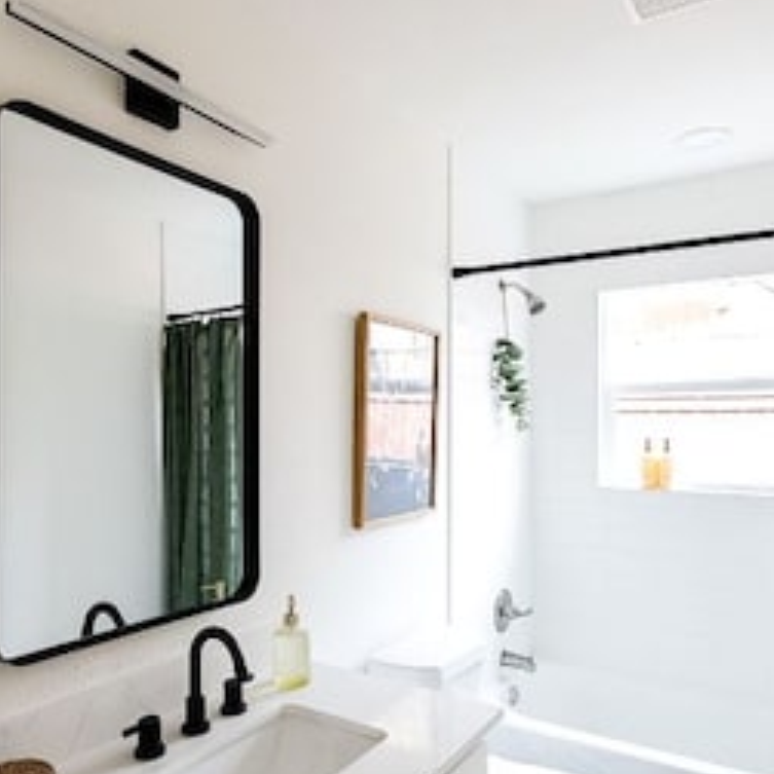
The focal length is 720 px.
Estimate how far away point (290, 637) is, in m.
1.48
